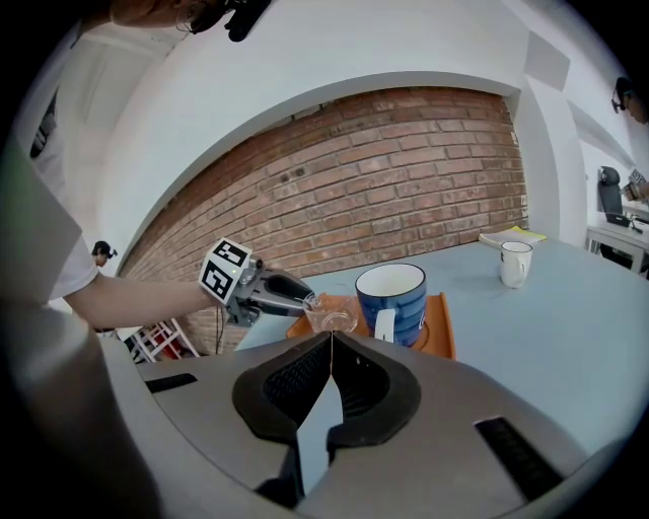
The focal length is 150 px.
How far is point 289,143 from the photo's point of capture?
0.518 meters

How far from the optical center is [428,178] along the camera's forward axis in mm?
486

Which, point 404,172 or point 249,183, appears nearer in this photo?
point 404,172

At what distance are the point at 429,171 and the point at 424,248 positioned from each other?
0.304 meters

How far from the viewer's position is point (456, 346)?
0.640ft

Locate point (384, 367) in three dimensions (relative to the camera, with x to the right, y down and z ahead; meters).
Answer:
(0.025, 0.051, 0.062)

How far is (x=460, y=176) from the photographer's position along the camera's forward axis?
455 mm

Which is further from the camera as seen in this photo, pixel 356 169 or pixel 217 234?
pixel 217 234

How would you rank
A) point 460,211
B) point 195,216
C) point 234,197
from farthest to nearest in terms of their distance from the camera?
point 195,216 → point 234,197 → point 460,211

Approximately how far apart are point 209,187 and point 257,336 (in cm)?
77.3

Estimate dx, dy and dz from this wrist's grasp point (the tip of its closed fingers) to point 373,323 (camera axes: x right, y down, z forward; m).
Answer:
(0.051, 0.015, 0.047)

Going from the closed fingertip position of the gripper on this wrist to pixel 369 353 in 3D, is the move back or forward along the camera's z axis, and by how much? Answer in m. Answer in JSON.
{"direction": "back", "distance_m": 0.031}

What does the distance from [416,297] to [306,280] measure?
0.569 metres

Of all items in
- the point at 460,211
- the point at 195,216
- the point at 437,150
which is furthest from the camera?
the point at 195,216

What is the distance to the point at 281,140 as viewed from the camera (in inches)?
20.33

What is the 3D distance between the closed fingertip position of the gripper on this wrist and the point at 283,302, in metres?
0.145

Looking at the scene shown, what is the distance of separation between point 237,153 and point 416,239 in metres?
0.870

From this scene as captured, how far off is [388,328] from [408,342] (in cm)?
5.8

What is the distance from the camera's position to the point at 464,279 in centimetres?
34.2

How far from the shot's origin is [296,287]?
0.952 ft

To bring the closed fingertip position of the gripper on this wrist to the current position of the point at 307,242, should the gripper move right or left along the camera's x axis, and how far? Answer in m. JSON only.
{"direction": "left", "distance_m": 0.097}

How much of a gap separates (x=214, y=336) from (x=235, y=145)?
4.596ft

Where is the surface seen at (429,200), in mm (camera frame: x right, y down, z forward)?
(372, -229, 511)

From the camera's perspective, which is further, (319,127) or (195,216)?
(195,216)

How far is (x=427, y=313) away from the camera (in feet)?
0.673

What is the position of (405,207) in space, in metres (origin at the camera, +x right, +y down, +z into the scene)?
(0.277, -0.200, 0.537)

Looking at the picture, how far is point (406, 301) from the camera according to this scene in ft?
0.424
